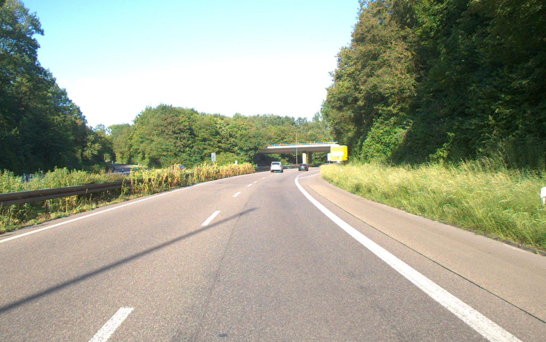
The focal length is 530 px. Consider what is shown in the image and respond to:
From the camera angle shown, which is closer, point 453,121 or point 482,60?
point 482,60

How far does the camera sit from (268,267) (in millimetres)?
7995

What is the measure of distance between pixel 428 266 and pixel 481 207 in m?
5.10

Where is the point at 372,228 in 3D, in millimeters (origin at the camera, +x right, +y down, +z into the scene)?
(2440, 1347, 13049)

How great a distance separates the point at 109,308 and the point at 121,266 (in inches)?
97.5

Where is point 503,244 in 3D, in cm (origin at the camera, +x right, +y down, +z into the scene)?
(459, 138, 1055)

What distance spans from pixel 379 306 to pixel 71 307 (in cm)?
336

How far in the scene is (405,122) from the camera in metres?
38.2

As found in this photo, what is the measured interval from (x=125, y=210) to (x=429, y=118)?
1921cm

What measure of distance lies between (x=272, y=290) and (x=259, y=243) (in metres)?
3.92

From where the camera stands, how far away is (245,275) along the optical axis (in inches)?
292

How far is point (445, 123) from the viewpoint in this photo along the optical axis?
88.0ft

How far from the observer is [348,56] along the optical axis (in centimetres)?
5744

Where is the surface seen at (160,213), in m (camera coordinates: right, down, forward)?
(-3.47, 1.25, 16.35)

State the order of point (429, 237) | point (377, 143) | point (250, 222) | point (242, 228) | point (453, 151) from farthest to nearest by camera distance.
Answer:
point (377, 143) → point (453, 151) → point (250, 222) → point (242, 228) → point (429, 237)

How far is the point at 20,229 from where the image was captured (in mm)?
12176

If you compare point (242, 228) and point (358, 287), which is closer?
point (358, 287)

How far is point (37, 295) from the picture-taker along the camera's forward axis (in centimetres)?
622

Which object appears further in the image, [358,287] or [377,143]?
[377,143]

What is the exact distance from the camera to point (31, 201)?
554 inches

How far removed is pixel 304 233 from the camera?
11901mm

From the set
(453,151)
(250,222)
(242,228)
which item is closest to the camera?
(242,228)

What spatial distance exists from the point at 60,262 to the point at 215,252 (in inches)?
98.6
